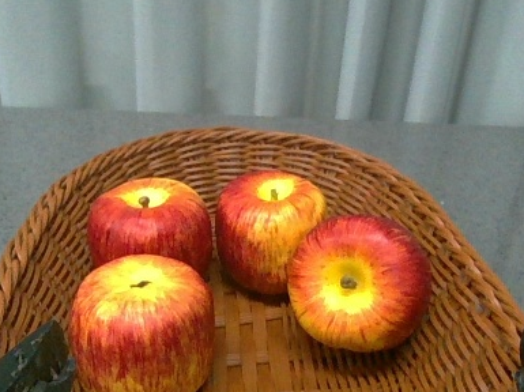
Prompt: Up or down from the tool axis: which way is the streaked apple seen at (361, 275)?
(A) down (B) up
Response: (A)

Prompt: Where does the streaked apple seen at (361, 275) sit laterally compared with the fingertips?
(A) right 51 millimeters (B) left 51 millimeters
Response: (A)

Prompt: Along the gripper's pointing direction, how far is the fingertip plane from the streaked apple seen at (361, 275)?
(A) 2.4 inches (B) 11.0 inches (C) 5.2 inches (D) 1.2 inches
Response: (C)

